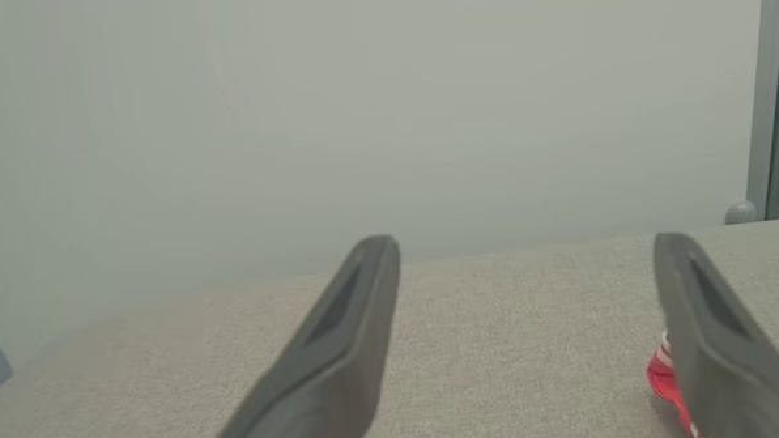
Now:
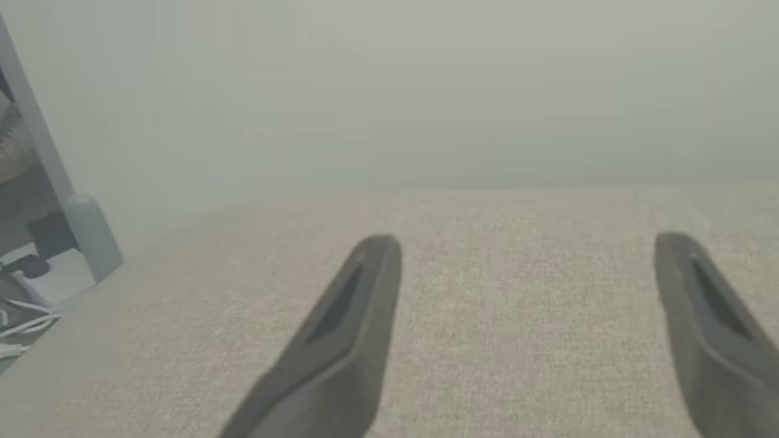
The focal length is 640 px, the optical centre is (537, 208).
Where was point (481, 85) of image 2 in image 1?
[366, 164]
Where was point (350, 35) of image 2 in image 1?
[233, 128]
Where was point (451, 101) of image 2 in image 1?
[338, 181]
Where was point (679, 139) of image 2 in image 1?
[556, 197]
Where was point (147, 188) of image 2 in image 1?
[31, 293]
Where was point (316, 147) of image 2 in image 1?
[207, 236]
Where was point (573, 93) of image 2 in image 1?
[453, 164]
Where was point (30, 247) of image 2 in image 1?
out of view
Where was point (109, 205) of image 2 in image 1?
out of view
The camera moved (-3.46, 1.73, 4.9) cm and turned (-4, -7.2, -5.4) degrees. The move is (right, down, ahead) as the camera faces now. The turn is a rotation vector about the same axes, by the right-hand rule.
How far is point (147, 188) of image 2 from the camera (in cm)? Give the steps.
Same point in image 1: (31, 293)
Lens distortion: too large to triangulate
Depth by eye ≈ 73.7 cm
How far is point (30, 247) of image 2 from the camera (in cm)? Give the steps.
Same point in image 1: out of view, so can't triangulate
Depth by eye ≈ 106.6 cm
